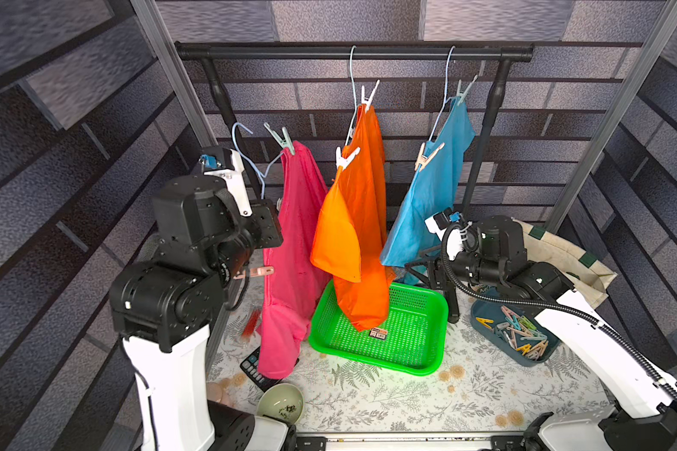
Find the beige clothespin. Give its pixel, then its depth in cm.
(423, 159), 60.3 cm
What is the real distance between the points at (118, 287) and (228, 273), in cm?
9.8
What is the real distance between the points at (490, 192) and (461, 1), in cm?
58.4
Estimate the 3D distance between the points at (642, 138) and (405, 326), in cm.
82.2
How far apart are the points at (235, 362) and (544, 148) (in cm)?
116.4
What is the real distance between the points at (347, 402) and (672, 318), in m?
0.820
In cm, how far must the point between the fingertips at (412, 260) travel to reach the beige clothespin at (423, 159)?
20.8
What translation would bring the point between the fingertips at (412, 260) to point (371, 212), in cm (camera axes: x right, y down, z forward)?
-9.5, -12.7, 15.3
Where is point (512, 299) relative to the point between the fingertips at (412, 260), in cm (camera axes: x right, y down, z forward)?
14.3, 6.1, -17.5
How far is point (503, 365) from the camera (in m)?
0.898
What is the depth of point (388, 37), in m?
0.779
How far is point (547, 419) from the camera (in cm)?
66.6
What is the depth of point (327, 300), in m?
0.945
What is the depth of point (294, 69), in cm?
82.2
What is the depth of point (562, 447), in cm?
60.7
